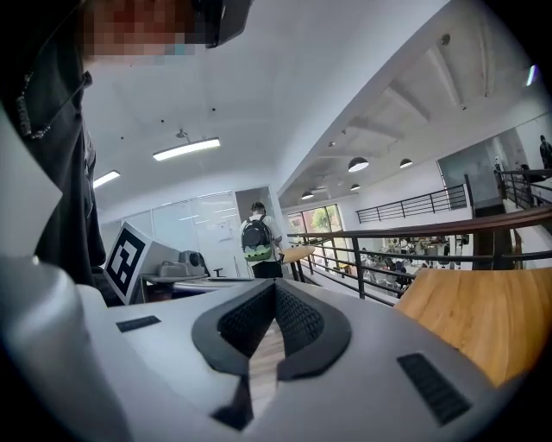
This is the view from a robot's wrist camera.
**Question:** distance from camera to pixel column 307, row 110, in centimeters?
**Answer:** 142.9cm.

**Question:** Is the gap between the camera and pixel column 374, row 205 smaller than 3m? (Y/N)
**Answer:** N

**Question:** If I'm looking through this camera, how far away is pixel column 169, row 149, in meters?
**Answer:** 1.576m, roughly.

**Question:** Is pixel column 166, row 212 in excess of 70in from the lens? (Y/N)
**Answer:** Y

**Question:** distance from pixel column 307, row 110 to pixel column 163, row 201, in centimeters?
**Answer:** approx 352.3cm

